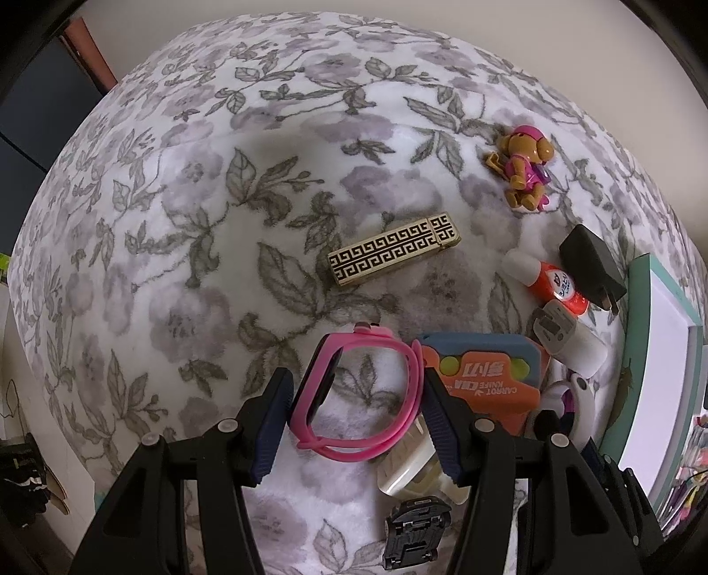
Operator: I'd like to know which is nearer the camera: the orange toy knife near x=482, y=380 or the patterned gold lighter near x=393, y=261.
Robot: orange toy knife
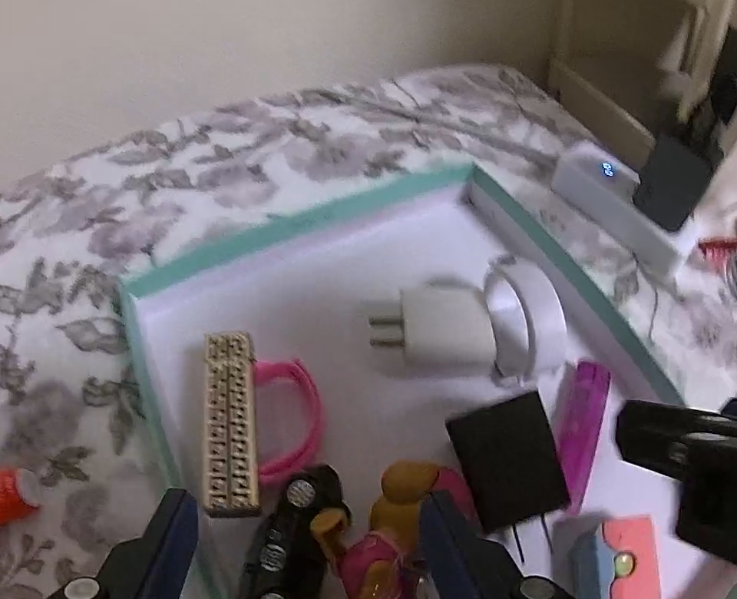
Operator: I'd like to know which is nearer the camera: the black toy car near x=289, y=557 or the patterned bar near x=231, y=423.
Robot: black toy car
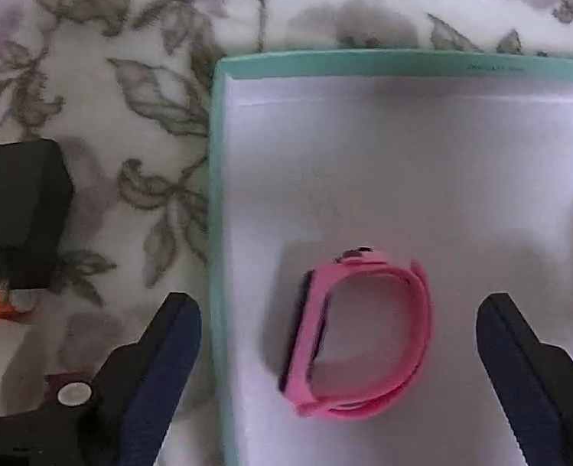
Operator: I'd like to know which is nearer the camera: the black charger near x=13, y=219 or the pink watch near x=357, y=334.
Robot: black charger
